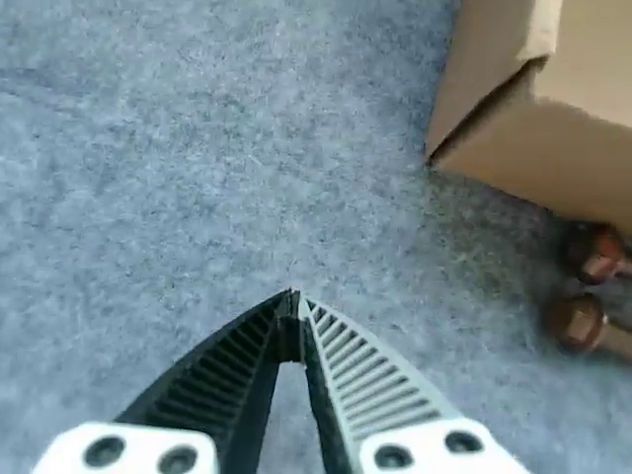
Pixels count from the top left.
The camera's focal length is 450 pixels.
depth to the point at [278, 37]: 151 mm
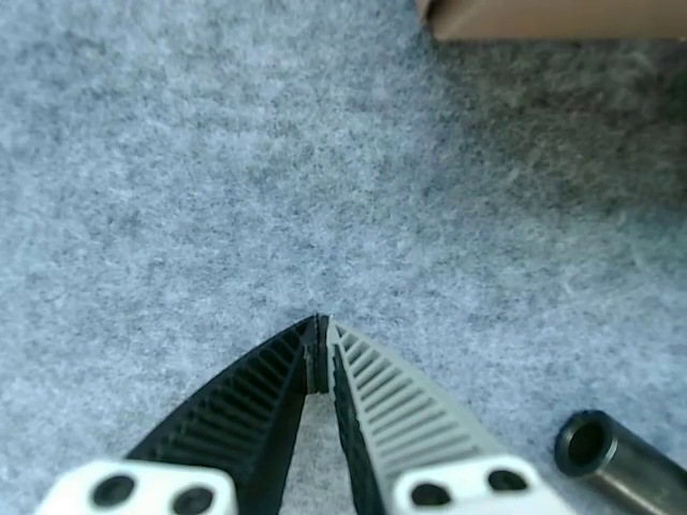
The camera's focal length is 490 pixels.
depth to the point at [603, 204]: 100 mm
